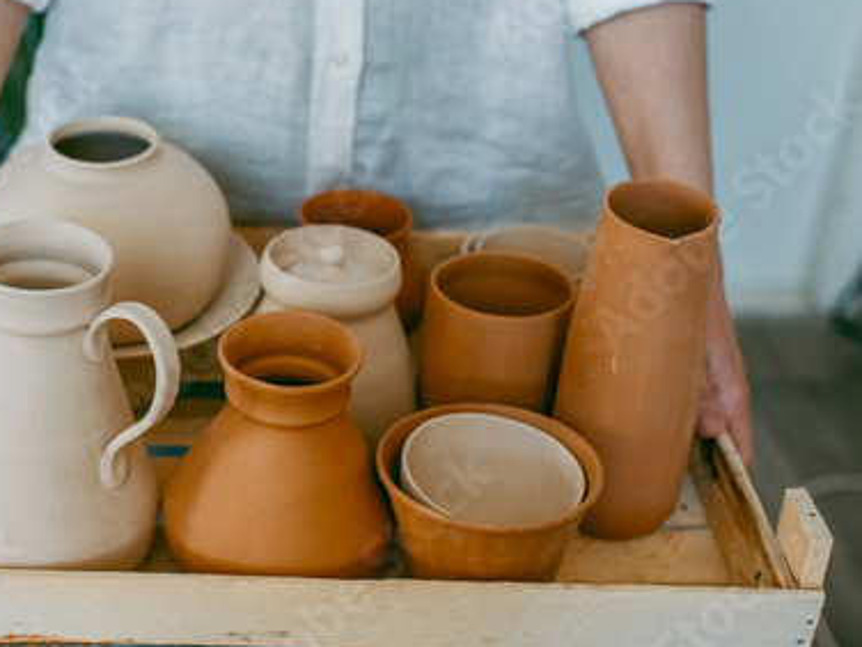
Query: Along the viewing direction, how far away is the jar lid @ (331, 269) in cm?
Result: 101.7 cm or so.
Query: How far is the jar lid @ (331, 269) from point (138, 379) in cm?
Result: approx 14.7 cm
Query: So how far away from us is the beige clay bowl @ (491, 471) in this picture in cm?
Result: 98.2 cm from the camera.
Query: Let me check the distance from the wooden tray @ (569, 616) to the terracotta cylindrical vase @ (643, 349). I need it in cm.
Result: I get 15.5 cm.
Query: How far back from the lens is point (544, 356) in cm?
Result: Maybe 101.7 cm.
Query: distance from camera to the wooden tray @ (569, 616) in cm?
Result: 92.9 cm from the camera.
